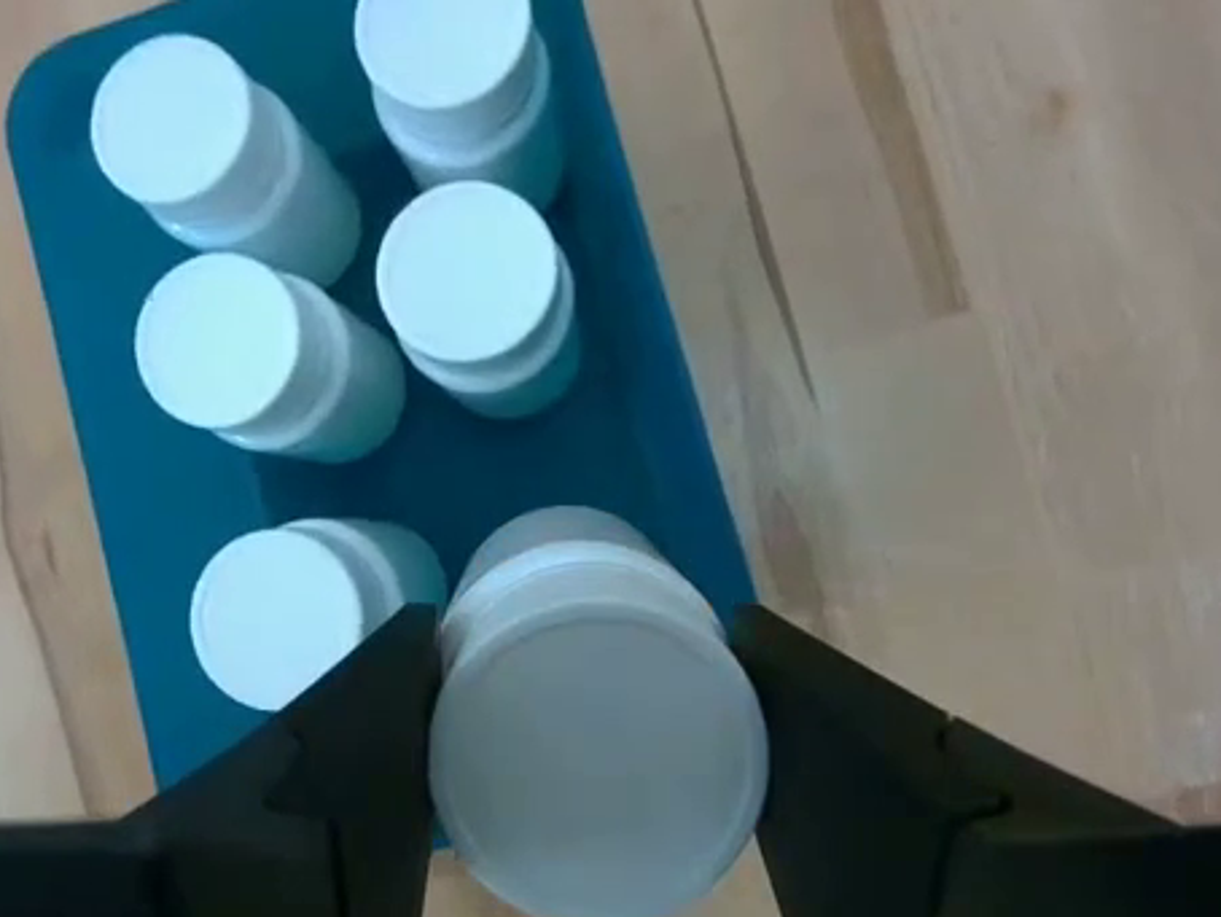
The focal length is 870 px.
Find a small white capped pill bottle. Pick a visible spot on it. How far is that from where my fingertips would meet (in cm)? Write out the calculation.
Where the fingertips would meet: pixel (586, 645), depth ≈ 11.0 cm
Small white capped pill bottle: pixel (598, 711), depth ≈ 8.7 cm
Forward = object depth - fingertip depth = 8.7 - 11.0 = -2.3 cm
Right of the fingertips ≈ -0.1 cm
Down from the fingertips ≈ 0.3 cm
Distance = sqrt(forward^2 + right^2 + down^2) = sqrt((-2.3)^2 + (-0.1)^2 + 0.3^2) = 2.3 cm
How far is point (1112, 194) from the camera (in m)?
0.220
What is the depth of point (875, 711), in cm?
7.5
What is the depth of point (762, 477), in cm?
22.9
